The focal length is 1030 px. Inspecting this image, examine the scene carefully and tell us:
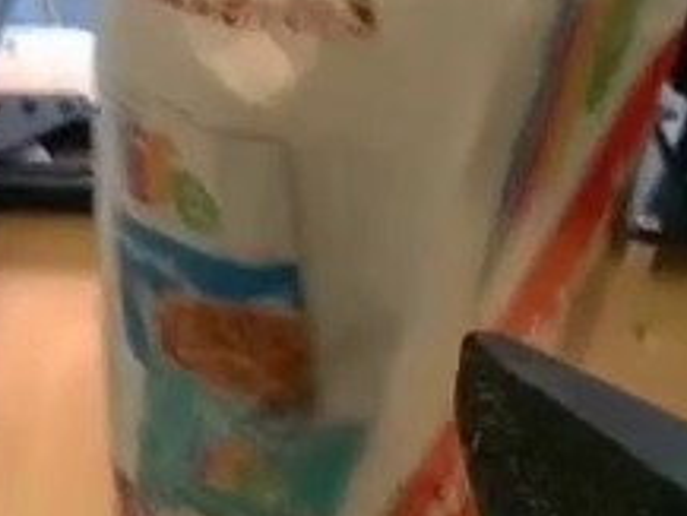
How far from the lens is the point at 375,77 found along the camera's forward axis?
102 mm

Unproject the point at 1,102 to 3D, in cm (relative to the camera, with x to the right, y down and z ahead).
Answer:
(-18.5, -8.4, 53.1)

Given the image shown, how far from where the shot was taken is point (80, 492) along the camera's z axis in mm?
381

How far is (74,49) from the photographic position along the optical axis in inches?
23.64

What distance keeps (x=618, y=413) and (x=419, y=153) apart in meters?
0.033

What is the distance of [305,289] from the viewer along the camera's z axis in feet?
0.379

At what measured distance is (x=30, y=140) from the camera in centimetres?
50.9

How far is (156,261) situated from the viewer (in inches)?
4.56

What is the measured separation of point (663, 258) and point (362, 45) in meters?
0.428

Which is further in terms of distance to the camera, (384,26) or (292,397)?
(292,397)

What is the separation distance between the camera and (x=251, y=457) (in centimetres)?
13.2

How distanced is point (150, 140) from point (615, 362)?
1.226ft

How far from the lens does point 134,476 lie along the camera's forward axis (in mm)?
143

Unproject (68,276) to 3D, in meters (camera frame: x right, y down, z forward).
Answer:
(-0.128, 0.009, 0.464)

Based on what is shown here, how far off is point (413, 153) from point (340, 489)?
0.051 m

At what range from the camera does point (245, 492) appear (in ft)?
0.445

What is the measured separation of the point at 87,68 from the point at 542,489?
0.528 metres

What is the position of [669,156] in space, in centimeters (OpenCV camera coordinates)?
(14.6, -4.8, 51.6)

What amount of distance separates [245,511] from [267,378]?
0.080ft
